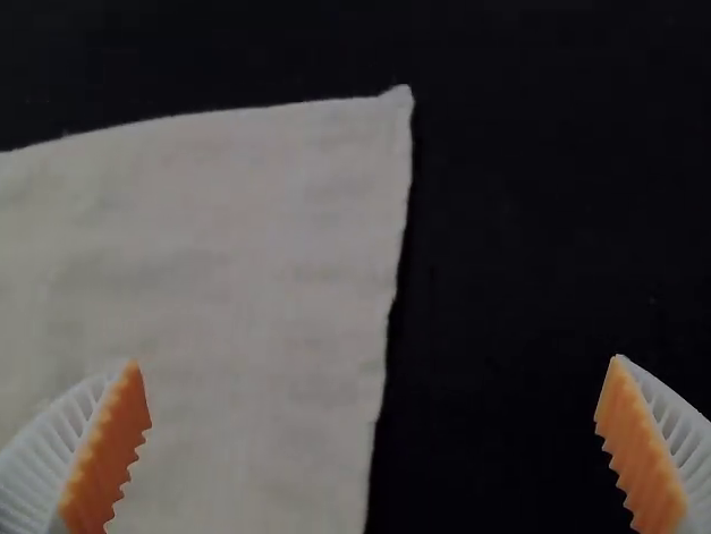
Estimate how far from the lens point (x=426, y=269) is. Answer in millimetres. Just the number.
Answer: 304
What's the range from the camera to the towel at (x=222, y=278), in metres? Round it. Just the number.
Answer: 0.33
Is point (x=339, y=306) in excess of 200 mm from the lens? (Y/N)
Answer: Y.
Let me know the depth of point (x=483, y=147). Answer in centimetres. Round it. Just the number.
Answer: 33
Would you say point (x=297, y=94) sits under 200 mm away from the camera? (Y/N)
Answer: N.
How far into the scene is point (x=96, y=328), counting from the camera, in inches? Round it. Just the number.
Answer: 13
